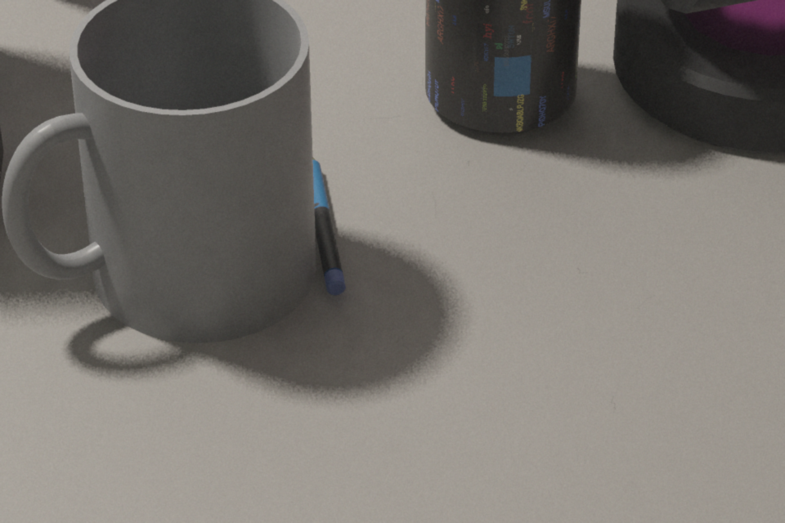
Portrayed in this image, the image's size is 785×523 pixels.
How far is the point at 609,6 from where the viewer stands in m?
1.151

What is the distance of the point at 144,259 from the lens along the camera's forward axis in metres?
0.948

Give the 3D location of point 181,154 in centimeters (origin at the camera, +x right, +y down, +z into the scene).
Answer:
(-7.8, -4.0, 91.1)

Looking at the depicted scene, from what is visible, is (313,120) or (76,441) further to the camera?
(313,120)

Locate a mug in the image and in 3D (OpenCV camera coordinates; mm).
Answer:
(185,179), at (-78, -31, 918)

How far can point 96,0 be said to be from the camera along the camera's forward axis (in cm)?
115.7

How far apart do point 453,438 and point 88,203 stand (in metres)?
0.171

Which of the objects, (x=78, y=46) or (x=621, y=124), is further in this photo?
(x=621, y=124)

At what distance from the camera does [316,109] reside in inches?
42.90

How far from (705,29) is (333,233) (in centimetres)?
19.3

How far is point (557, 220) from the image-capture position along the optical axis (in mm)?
1029

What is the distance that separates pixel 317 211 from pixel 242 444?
134 mm

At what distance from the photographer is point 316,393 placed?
94.8cm

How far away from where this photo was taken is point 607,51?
112.3 centimetres

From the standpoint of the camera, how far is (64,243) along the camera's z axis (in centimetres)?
101.8

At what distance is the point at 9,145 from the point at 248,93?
5.23 inches

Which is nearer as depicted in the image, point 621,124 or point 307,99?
point 307,99

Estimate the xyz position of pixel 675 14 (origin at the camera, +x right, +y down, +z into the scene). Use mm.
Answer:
(125, -109, 1084)
